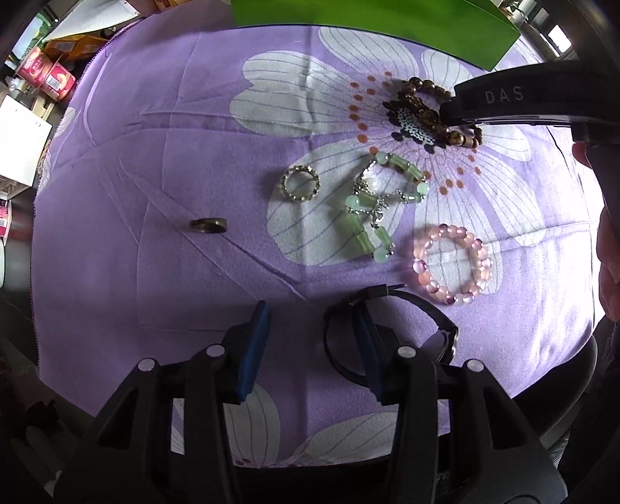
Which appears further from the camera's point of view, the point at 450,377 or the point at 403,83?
the point at 403,83

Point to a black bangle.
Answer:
(433,314)

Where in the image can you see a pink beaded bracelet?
(451, 266)

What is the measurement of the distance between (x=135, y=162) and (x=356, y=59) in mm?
190

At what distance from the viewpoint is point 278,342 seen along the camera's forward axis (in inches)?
4.88

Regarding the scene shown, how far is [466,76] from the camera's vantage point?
0.493 ft

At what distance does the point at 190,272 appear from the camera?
0.13 metres

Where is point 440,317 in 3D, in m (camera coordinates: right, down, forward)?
(0.076, 0.042, 0.120)

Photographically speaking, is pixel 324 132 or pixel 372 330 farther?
pixel 324 132

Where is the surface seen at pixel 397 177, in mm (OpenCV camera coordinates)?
(53, -42, 135)

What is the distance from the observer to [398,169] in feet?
0.45

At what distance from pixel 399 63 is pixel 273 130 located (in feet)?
0.42

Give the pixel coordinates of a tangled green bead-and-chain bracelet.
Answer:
(378, 207)

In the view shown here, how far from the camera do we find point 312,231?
131 millimetres

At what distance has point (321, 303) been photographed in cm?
12.7

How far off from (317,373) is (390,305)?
0.184ft

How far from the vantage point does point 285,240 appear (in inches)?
5.14

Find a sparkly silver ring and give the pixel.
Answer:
[300, 184]

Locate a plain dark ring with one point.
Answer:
(208,226)

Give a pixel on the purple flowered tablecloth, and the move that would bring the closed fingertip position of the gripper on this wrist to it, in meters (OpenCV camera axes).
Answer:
[128,271], offset (-0.122, -0.018, -0.004)

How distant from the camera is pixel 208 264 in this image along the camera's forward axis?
0.13m

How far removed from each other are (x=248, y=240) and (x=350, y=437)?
0.14 metres

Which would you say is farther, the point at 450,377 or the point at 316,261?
the point at 316,261
